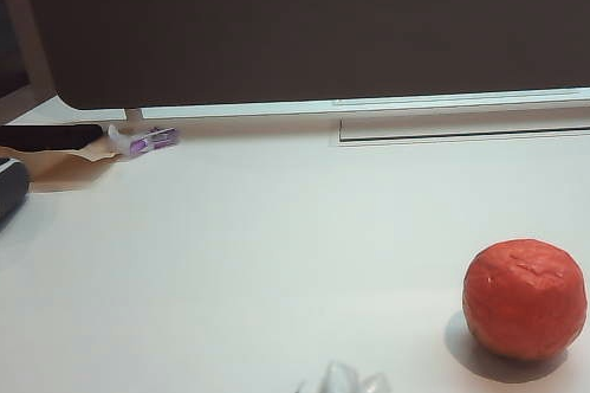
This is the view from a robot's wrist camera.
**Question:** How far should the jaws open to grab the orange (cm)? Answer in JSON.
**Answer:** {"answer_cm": 7.1}

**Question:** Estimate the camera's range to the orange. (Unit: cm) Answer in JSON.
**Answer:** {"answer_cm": 29.9}

